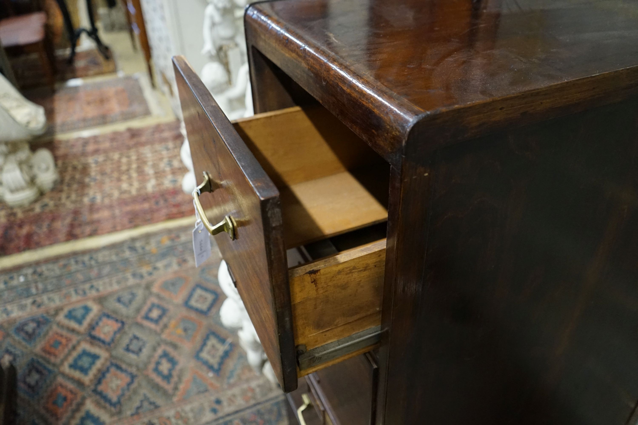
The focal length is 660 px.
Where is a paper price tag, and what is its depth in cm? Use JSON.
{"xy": [201, 243], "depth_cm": 91.9}
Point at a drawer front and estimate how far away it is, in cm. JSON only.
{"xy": [247, 214], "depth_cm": 66.5}
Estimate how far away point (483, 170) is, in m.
0.656
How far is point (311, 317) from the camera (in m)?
0.739
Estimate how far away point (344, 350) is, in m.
0.770
